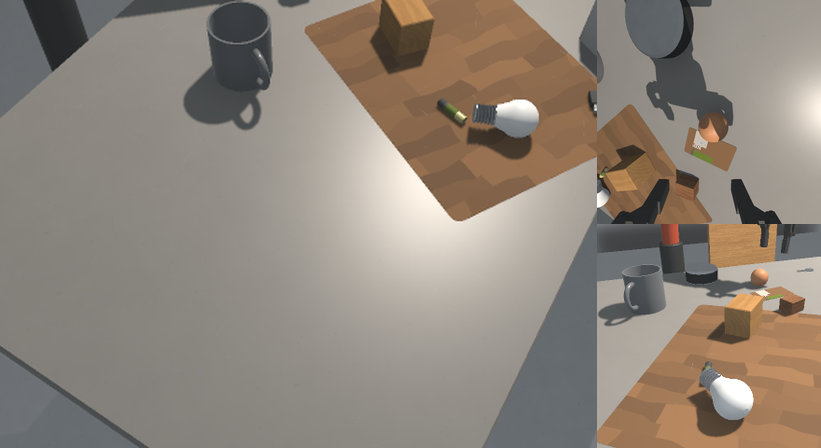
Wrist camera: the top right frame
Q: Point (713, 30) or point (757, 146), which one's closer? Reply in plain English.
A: Point (757, 146) and point (713, 30) differ in depth, and the closer of them is point (713, 30).
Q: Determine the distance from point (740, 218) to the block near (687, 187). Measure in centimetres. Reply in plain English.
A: The segment joining point (740, 218) and the block near (687, 187) has a length of 12.3 centimeters.
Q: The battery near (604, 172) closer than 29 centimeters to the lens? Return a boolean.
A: False
